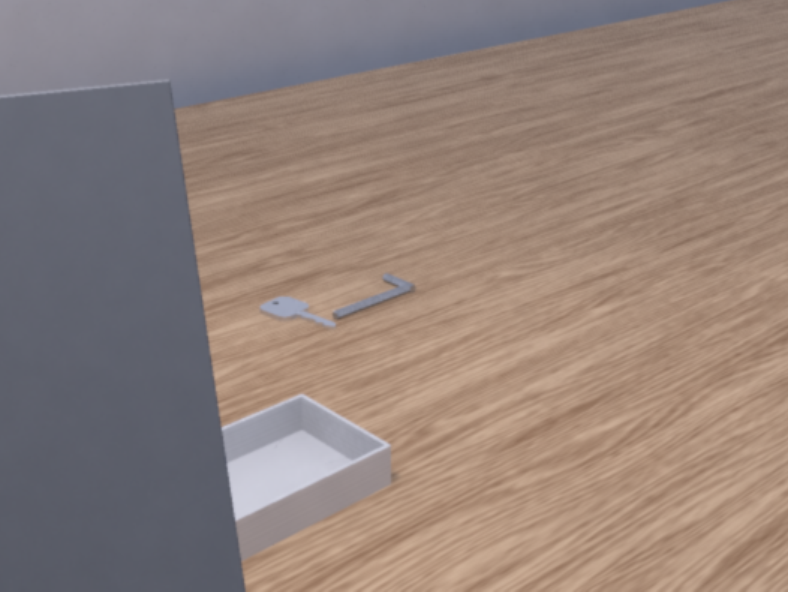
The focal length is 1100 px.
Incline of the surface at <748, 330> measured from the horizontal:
0 degrees
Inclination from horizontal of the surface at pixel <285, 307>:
0 degrees
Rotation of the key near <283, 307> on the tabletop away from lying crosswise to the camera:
38 degrees
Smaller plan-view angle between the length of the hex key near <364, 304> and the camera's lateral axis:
44 degrees
